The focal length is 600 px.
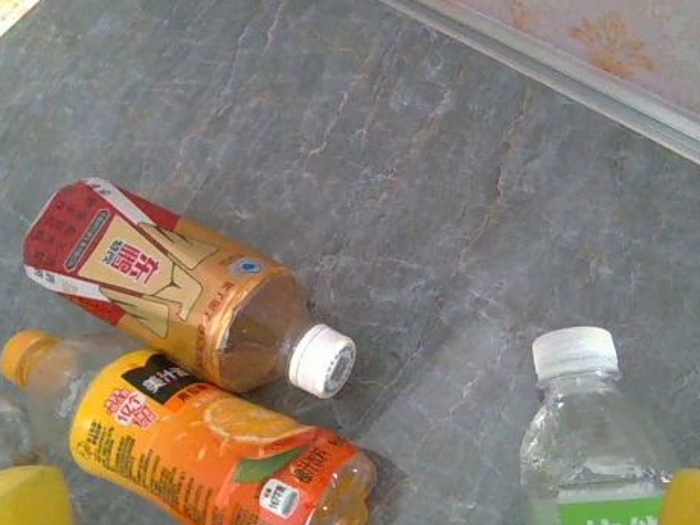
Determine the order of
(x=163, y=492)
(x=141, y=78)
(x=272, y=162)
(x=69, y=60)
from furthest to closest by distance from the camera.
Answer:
(x=69, y=60) > (x=141, y=78) > (x=272, y=162) > (x=163, y=492)

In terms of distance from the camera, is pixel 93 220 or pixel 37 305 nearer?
pixel 93 220

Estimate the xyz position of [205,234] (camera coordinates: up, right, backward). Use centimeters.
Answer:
(1.4, -7.0, -29.2)

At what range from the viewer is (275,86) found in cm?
39.6

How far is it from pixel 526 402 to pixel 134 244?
198 millimetres

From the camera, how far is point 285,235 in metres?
0.345

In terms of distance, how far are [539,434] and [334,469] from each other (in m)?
0.078

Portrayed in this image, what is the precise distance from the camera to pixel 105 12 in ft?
1.601

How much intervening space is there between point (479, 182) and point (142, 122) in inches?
9.58

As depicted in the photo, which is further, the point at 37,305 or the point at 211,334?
the point at 37,305

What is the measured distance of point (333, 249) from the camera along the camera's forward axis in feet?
1.087

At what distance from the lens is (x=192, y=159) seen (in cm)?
39.1

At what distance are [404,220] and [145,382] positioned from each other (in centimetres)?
15.5

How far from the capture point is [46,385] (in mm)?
288

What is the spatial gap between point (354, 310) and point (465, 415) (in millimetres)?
79

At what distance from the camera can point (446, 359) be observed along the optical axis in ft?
0.941

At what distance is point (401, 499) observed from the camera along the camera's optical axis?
0.876ft

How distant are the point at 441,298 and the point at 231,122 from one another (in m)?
0.191

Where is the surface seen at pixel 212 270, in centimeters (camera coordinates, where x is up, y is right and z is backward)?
(-0.4, -6.2, -27.1)

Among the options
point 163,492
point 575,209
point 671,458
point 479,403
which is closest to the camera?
point 671,458

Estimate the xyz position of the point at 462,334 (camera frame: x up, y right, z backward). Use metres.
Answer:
(-0.035, 0.055, -0.289)

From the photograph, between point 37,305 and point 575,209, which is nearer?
point 575,209

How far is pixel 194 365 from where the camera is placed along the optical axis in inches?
10.68
